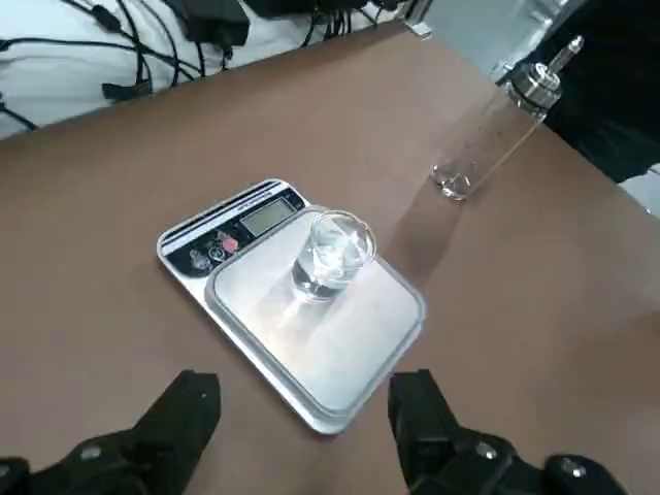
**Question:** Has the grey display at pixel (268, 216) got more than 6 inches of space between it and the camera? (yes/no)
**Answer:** yes

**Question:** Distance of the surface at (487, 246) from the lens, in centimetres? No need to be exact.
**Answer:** Roughly 50 centimetres from the viewpoint.

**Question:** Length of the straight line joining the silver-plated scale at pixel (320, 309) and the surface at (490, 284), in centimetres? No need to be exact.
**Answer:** About 24 centimetres, straight-line.

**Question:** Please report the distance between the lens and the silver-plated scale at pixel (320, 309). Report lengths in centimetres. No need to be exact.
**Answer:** Roughly 32 centimetres from the viewpoint.

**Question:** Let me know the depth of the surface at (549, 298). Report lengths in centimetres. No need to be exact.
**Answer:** That's 49 centimetres.

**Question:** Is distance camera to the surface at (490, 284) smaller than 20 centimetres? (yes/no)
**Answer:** no

